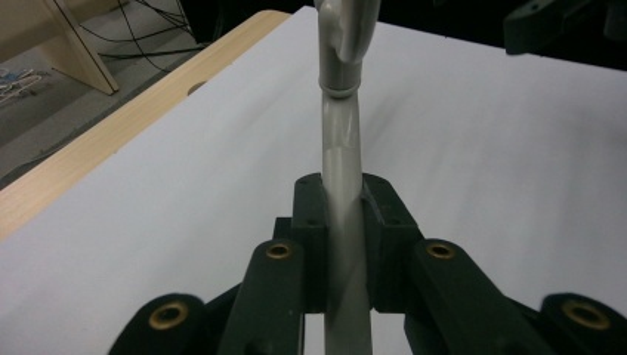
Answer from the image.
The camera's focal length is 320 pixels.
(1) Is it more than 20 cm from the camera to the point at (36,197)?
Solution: yes
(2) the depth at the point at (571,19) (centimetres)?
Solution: 14.9 cm
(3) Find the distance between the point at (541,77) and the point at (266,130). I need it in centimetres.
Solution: 34.6 cm
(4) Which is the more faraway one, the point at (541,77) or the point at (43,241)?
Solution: the point at (541,77)
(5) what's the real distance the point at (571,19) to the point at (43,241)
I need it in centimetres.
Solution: 42.2 cm
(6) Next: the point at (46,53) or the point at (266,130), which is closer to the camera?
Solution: the point at (266,130)
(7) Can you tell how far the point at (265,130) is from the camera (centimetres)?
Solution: 37.0 cm
